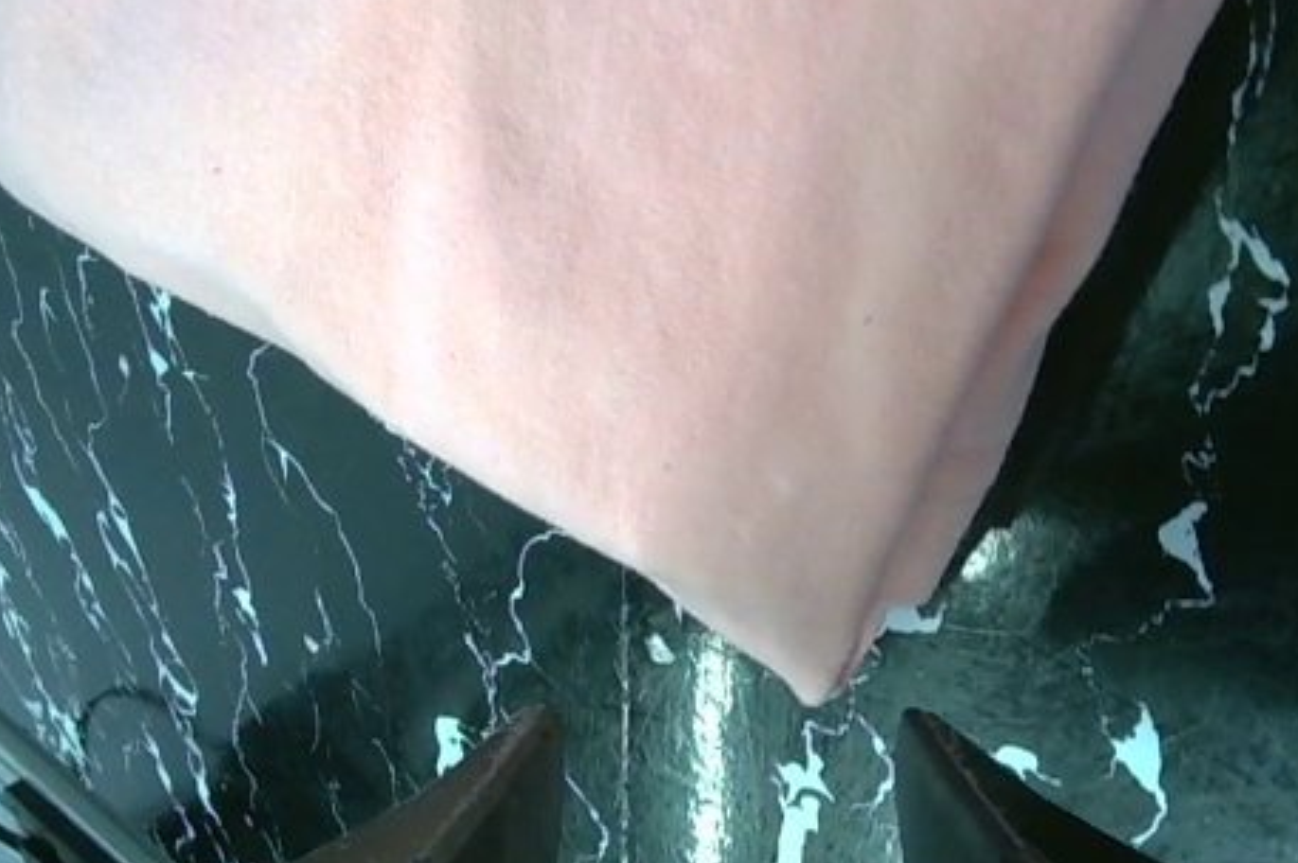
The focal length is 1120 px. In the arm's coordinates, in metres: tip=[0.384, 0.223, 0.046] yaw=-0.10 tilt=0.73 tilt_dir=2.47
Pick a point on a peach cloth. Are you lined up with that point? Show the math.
Peach cloth: at (691, 214)
Going straight down, the gripper lands at: (870, 620)
Gap right in the picture: about -0.004 m
Gap up in the picture: about 0.067 m
Picture right, in the arm's axes = (cos(yaw), sin(yaw)) = (cos(-0.10), sin(-0.10)) = (0.995, -0.100)
Picture up, in the arm's axes = (-sin(yaw), cos(yaw)) = (0.100, 0.995)
Move = gap right * picture right + gap up * picture up = -0.004 * (0.995, -0.100) + 0.067 * (0.100, 0.995) = (0.003, 0.067) m
New position = tip + move = (0.384, 0.223) + (0.003, 0.067) = (0.387, 0.290) m
Length of the move = sqrt(0.003^2 + 0.067^2) = 0.067 m
Lined up (within 0.02 m)? 0.067 >= 0.02, so no
